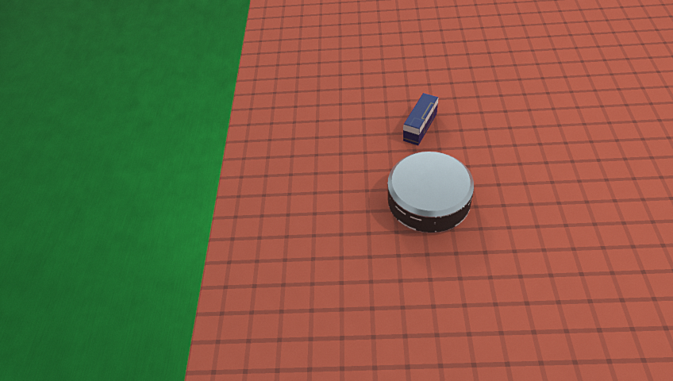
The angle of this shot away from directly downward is 40 deg.
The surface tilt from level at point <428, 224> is 90 deg.
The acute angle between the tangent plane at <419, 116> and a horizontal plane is 0 deg.
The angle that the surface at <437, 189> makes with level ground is 0 deg.
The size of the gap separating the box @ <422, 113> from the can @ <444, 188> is 3.8 cm.
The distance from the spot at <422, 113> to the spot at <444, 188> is 11.7 cm.
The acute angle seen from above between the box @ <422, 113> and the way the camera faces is 33 deg.
